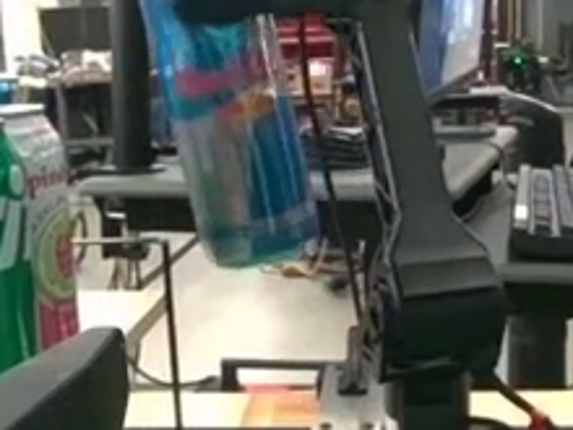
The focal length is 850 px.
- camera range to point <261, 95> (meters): 0.35
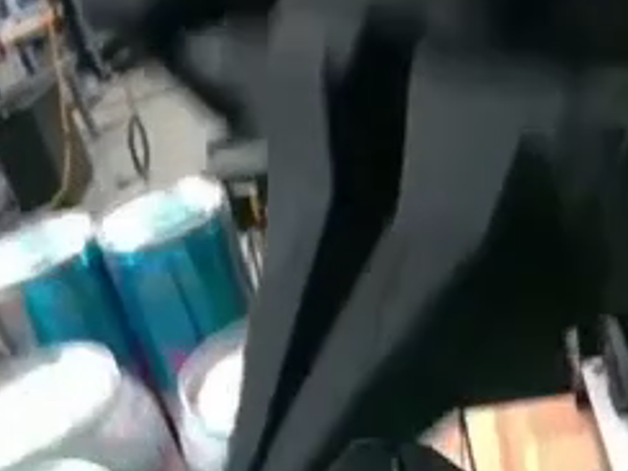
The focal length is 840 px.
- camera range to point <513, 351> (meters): 0.14
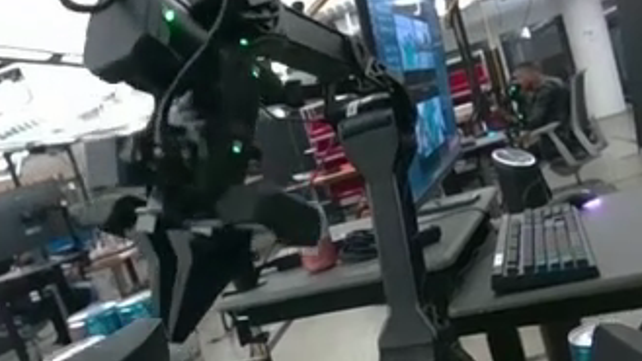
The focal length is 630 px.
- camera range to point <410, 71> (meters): 1.12
